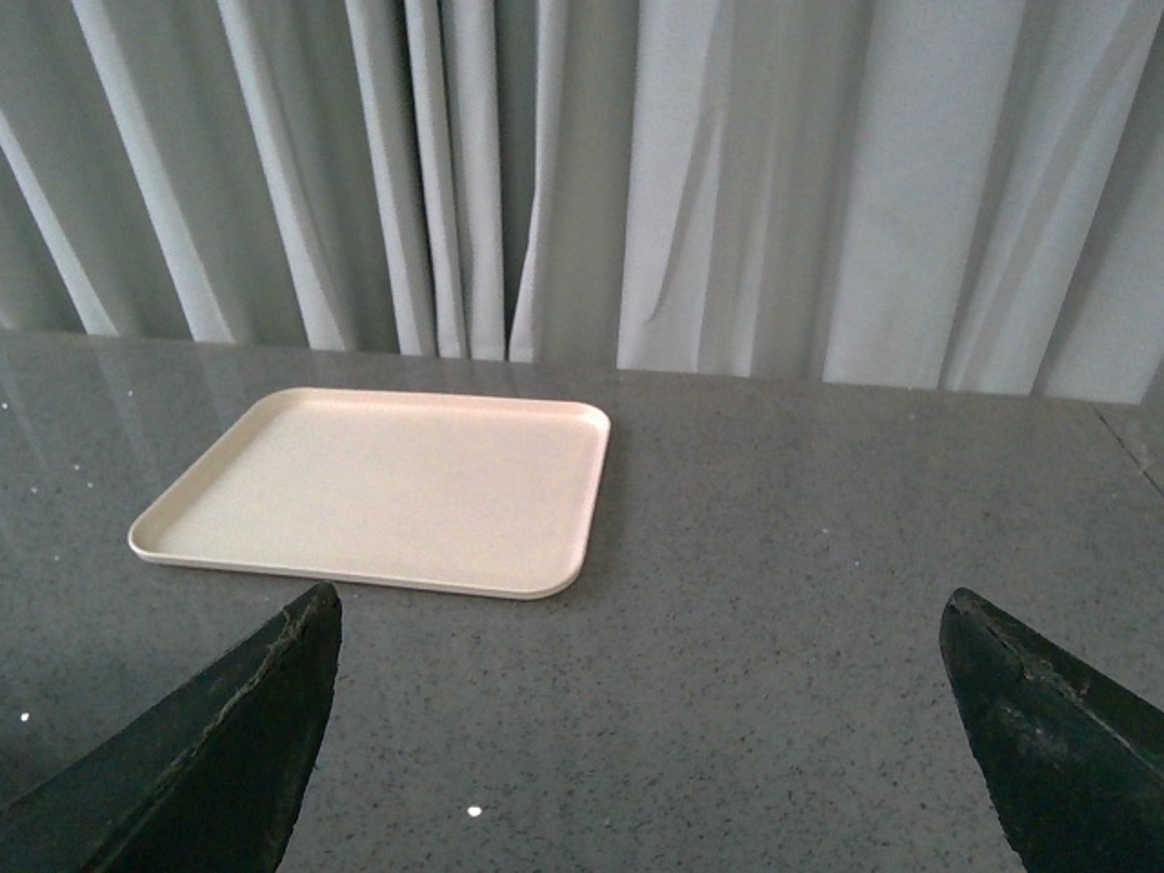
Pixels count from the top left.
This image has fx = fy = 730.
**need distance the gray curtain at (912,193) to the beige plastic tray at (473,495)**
0.399 m

